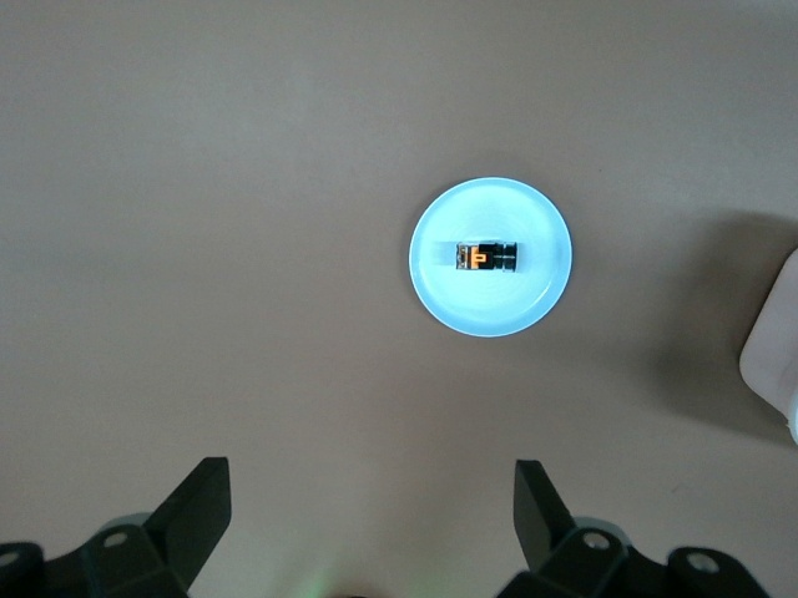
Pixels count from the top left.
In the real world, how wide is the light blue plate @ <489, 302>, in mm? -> Just about 185 millimetres.
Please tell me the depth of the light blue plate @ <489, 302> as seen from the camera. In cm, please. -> Maybe 58.2 centimetres.
